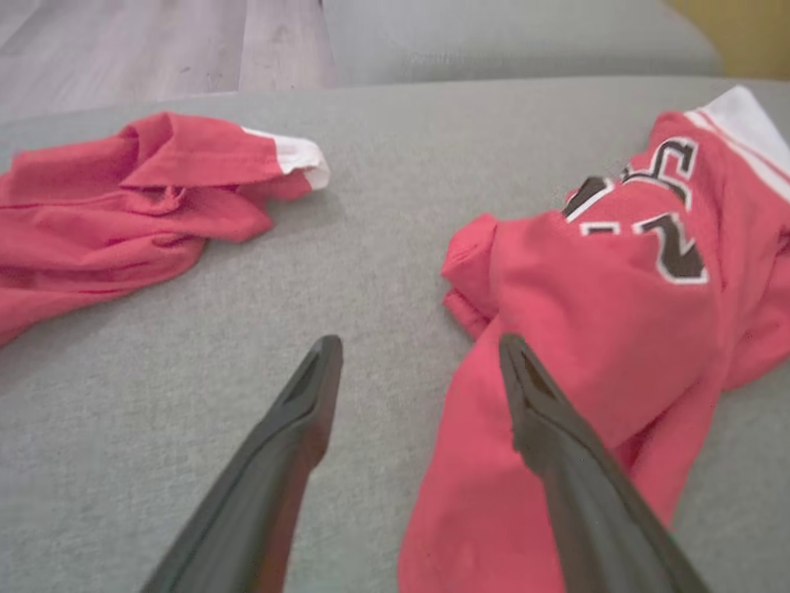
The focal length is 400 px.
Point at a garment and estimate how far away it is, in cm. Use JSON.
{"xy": [617, 304], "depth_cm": 12.7}
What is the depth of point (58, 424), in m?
0.16
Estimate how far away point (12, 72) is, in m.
1.02
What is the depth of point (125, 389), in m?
0.17
